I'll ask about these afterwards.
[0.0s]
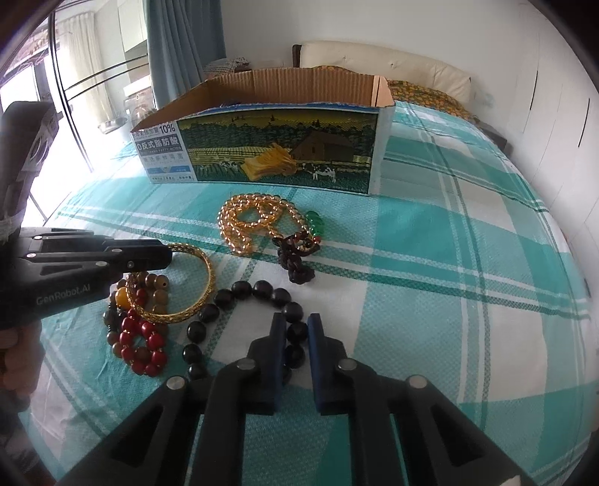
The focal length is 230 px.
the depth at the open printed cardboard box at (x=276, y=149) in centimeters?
Roughly 18.6 cm from the viewpoint.
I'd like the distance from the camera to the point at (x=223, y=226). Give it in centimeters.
Around 18.0 cm.
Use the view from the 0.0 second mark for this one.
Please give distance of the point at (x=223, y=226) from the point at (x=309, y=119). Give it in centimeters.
I get 11.1 cm.
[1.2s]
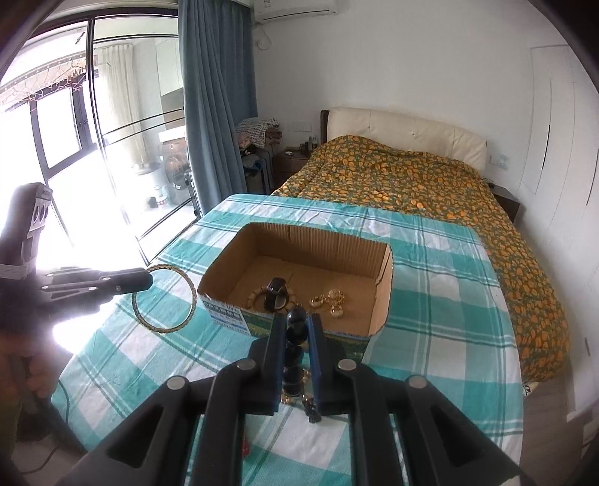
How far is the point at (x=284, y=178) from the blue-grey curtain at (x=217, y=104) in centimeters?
115.1 cm
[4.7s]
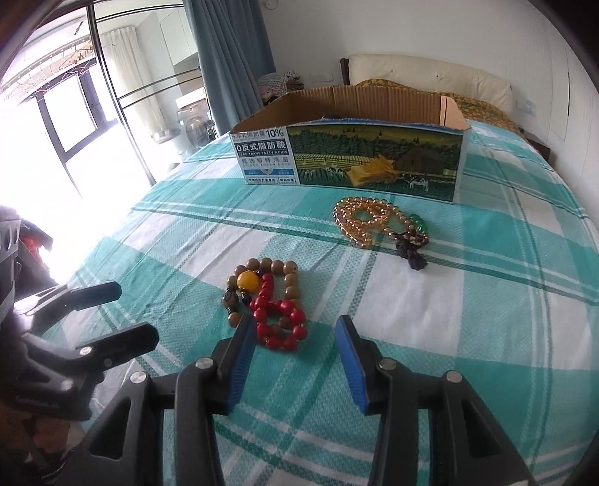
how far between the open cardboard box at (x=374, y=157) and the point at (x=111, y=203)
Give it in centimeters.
It comes to 307.3 cm.
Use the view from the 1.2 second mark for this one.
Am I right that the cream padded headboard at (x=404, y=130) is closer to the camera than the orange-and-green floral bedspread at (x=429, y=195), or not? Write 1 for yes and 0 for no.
0
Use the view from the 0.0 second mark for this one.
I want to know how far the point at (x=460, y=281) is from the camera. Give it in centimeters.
About 14.0 cm.
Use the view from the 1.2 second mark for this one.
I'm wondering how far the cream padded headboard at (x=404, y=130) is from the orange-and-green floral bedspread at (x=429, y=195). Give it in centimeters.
Around 79.6 cm, point to point.
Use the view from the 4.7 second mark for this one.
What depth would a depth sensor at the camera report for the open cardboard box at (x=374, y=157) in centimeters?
Roughly 21.0 cm from the viewpoint.
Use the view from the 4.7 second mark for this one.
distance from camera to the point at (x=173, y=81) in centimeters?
About 188.1 cm.
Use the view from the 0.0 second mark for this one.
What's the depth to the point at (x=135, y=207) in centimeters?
Somewhere near 22.2 cm.
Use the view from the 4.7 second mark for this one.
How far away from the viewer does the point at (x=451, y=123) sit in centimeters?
Estimated at 23.0 cm.
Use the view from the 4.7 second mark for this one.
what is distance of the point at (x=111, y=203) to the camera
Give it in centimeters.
Roughly 211.2 cm from the viewpoint.
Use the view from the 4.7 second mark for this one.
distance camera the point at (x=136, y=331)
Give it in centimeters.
About 10.2 cm from the camera.
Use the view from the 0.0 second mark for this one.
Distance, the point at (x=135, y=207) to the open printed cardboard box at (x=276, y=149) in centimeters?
Roughly 18.2 cm in a straight line.
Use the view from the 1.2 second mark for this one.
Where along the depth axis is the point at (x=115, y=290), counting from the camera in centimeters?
Around 14.9 cm.
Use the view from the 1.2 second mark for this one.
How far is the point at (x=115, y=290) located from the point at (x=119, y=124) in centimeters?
roughly 322.8 cm
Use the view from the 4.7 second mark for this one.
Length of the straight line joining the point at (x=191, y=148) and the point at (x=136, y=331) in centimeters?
I get 290.5 cm.
